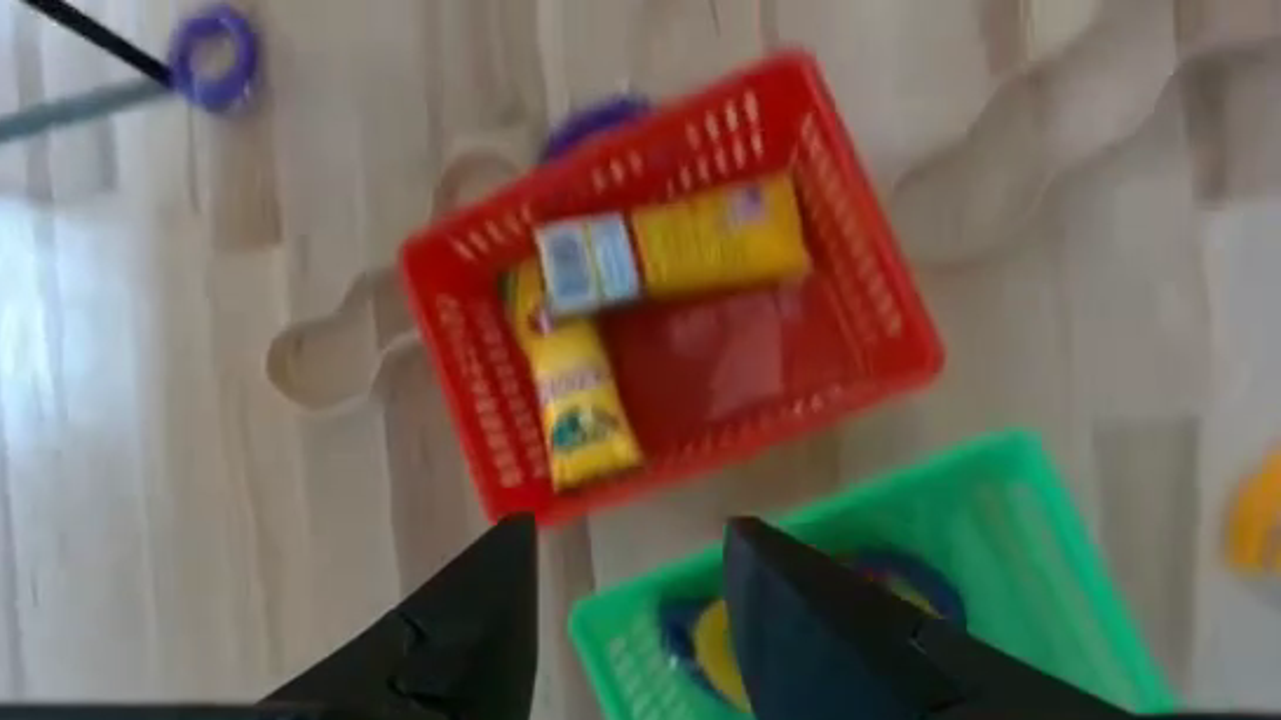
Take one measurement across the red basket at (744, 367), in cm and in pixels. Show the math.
Physical size ≈ 15.1 cm
Edges: (449, 397), (878, 207)
Size in pixels = sqrt((878 - 449)^2 + (397 - 207)^2) = 469 px
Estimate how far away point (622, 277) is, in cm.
26.6
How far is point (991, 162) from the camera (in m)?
0.27
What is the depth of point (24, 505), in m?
0.39
